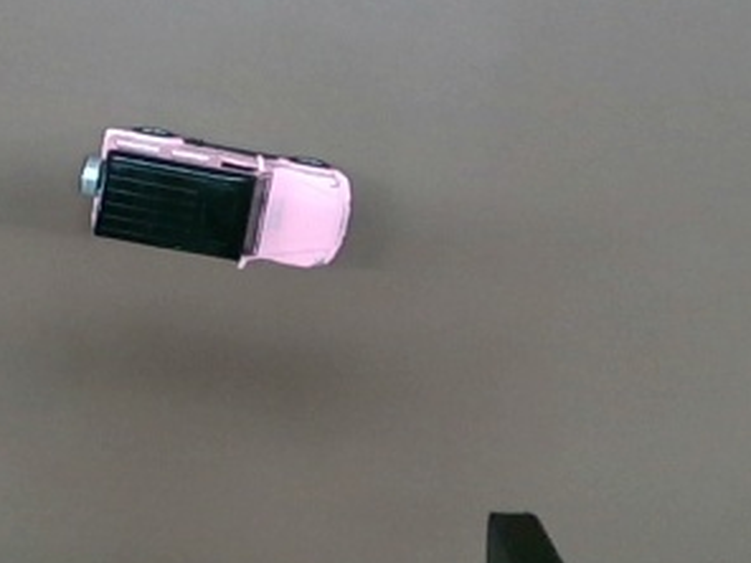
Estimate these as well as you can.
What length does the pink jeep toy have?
0.131 m.
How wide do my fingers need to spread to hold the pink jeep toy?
0.051 m.
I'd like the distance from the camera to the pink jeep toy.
0.459 m.
